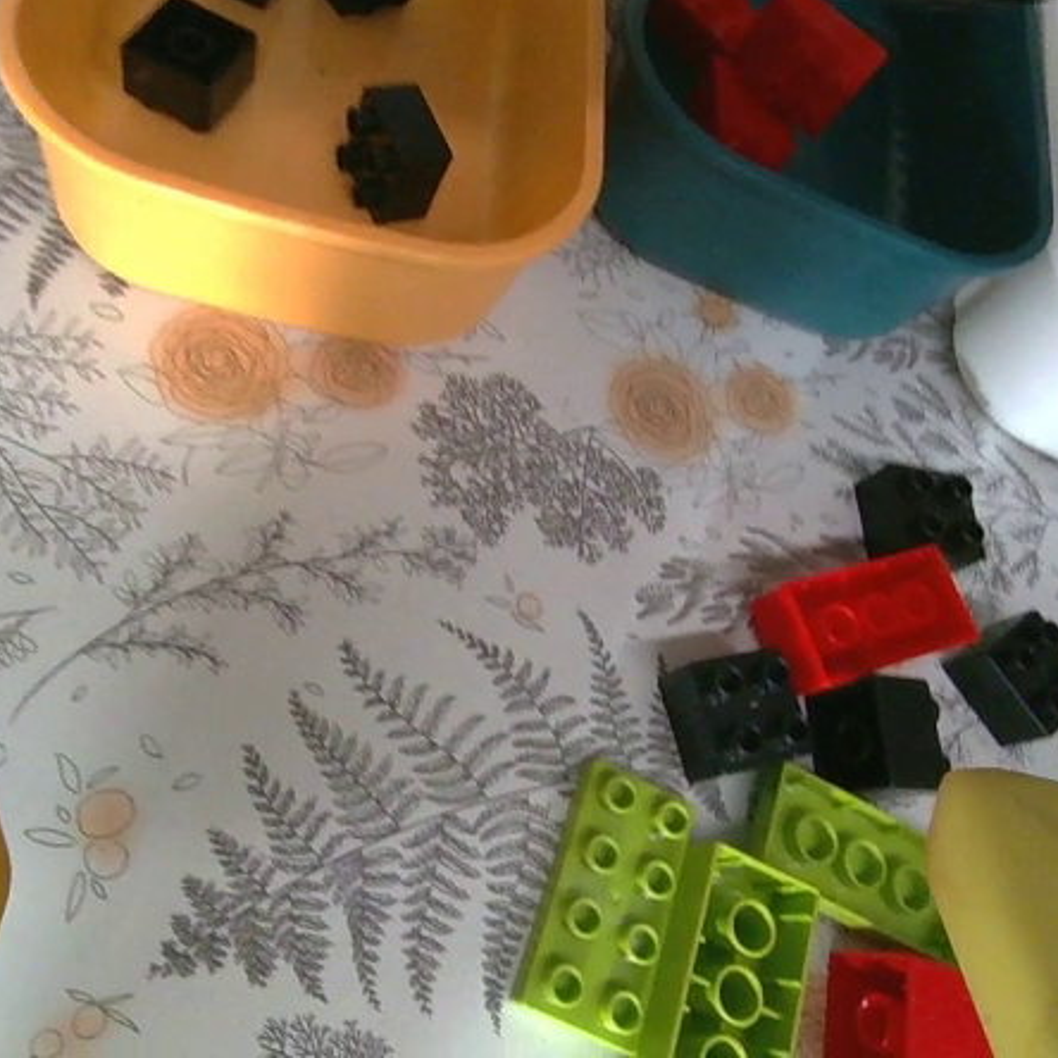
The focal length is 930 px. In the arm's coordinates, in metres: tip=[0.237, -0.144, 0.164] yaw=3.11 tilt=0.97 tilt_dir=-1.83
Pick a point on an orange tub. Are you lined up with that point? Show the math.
Orange tub: pixel (234, 218)
Spot straight below the gripper: (271, 910)
Gap right in the image ≈ -0.029 m
Gap up in the image ≈ 0.148 m
Image right, in the arm's axes = (cos(yaw), sin(yaw)) = (cos(3.11), sin(3.11)) = (-1.000, 0.032)
Image up, in the arm's axes = (-sin(yaw), cos(yaw)) = (-0.032, -1.000)
Move = gap right * image right + gap up * image up = -0.029 * (-1.000, 0.032) + 0.148 * (-0.032, -1.000) = (0.024, -0.149) m
Goal = tip + move = (0.237, -0.144) + (0.024, -0.149) = (0.261, -0.293) m
Length of the move = sqrt(0.024^2 + (-0.149)^2) = 0.151 m
Lined up (within 0.02 m)? 0.151 >= 0.02, so no
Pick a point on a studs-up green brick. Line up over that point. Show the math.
Studs-up green brick: pixel (816, 832)
Spot straight below the gripper: (271, 910)
Gap right in the image ≈ 0.149 m
Gap up in the image ≈ 0.021 m
Image right, in the arm's axes = (cos(yaw), sin(yaw)) = (cos(3.11), sin(3.11)) = (-1.000, 0.032)
Image up, in the arm's axes = (-sin(yaw), cos(yaw)) = (-0.032, -1.000)
Move = gap right * image right + gap up * image up = 0.149 * (-1.000, 0.032) + 0.021 * (-0.032, -1.000) = (-0.150, -0.016) m
Goal = tip + move = (0.237, -0.144) + (-0.150, -0.016) = (0.087, -0.160) m
Length of the move = sqrt((-0.150)^2 + (-0.016)^2) = 0.151 m
Lined up to begin with (within 0.02 m)? 0.151 >= 0.02, so no
